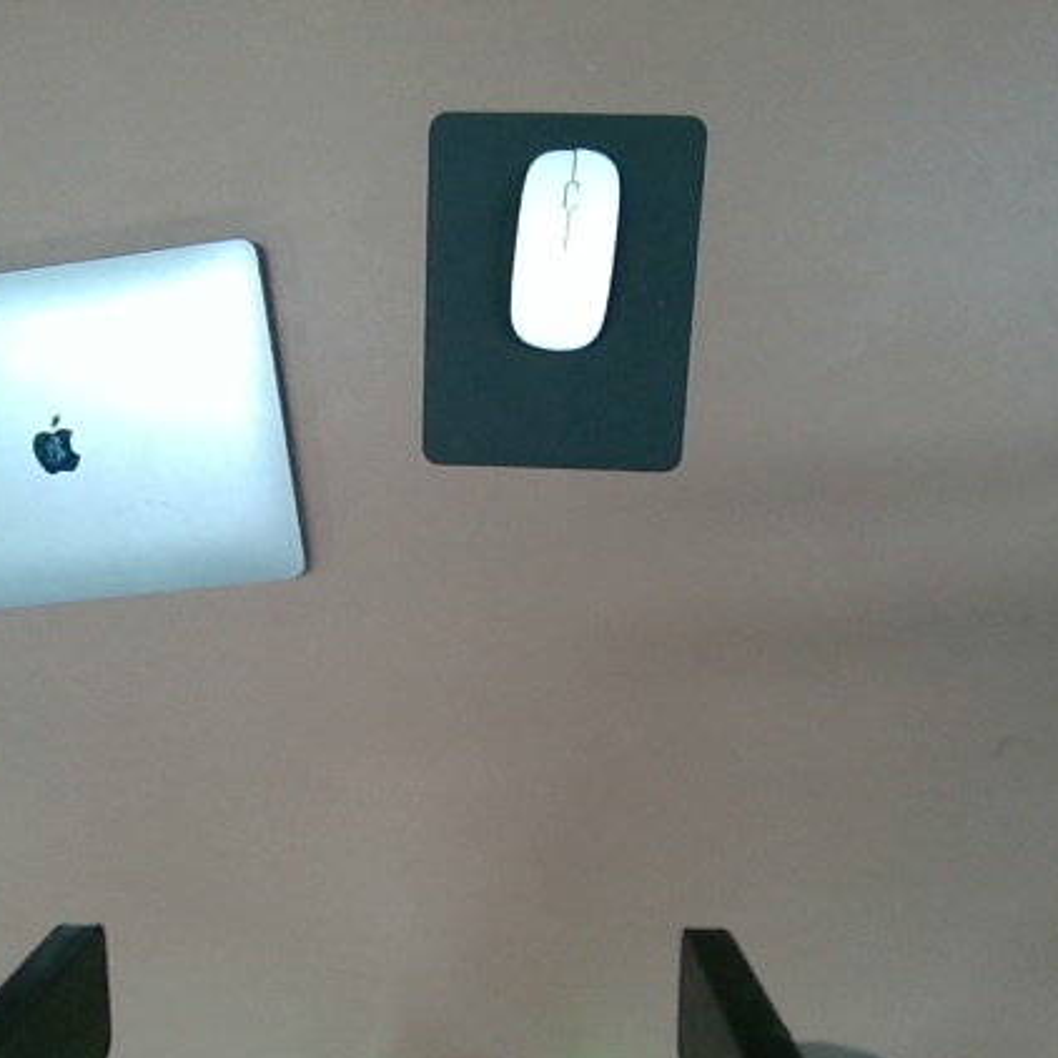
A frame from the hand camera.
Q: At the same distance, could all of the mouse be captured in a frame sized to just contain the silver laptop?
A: yes
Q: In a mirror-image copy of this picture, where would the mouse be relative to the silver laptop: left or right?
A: left
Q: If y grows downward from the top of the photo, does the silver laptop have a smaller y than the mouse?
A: no
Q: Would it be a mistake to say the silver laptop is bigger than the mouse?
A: no
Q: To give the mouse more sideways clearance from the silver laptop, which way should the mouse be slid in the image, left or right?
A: right
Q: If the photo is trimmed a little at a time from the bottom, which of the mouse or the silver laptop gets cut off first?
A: the silver laptop
